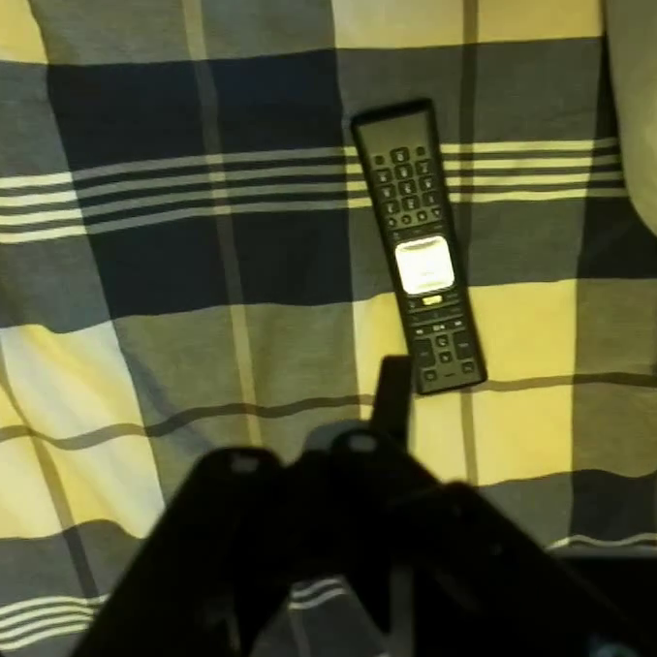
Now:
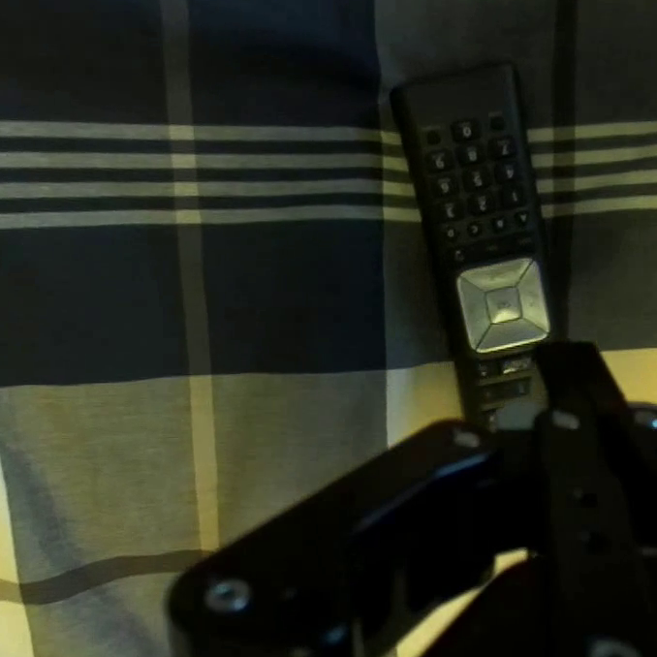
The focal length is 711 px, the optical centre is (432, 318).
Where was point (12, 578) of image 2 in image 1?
[139, 424]
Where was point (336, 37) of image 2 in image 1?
[312, 90]
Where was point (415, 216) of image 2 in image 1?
[368, 202]
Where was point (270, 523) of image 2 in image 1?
on the gripper
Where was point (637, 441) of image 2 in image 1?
on the gripper
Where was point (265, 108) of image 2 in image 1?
[268, 140]
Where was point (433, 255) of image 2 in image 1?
[381, 232]
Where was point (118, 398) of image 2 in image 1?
[189, 322]
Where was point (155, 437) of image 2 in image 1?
[213, 343]
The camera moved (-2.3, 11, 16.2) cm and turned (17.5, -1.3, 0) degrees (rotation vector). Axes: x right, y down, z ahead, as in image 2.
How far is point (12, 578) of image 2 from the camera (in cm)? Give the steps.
Match in image 1: (139, 424)
Lens distortion: small
Corrected for the turn = (139, 424) rotated by (-17.5, 1.3, 0) degrees = (130, 662)
Disparity in x = 130 − 12 = 118 px
Pixels from centre = 130 − 432 = -302 px
Depth = (focal length × move right − pixels from centre × move ahead) / disparity = (711 × (-2.3) − (-302) × 16.2) / 118 = (-1635.3 − (-4892.4)) / 118 = 3257.1 / 118 = 27.6 cm
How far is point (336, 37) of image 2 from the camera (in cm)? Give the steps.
Match in image 1: (312, 90)
Lens distortion: small
Corrected for the turn = (312, 90) rotated by (-17.5, 1.3, 0) degrees = (334, 315)
Disparity in y = 315 − 37 = 278 px
Pixels from centre = 315 − 318 = -3 px
Depth = (focal length × move down − pixels from centre × move ahead) / disparity = (711 × 11 − (-3) × 16.2) / 278 = (7821 − (-48.6)) / 278 = 7869.6 / 278 = 28.3 cm
